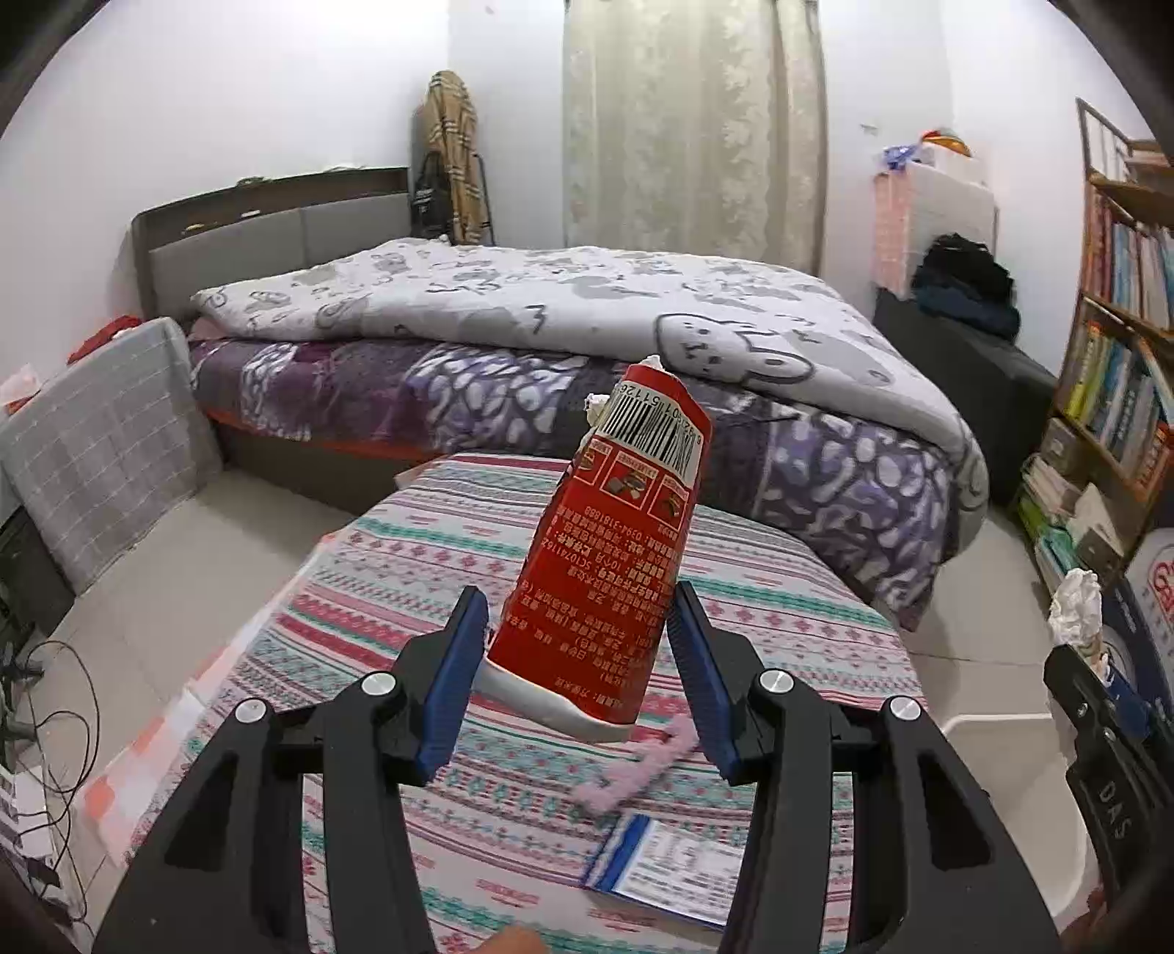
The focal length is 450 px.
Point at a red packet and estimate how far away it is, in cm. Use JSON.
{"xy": [572, 650], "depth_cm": 9.4}
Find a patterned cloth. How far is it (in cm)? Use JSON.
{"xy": [503, 846], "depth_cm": 21.5}
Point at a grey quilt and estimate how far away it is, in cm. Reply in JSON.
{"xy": [768, 329], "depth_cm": 56.9}
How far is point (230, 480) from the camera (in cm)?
102.9
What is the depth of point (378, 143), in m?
1.68
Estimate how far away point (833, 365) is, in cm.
49.5
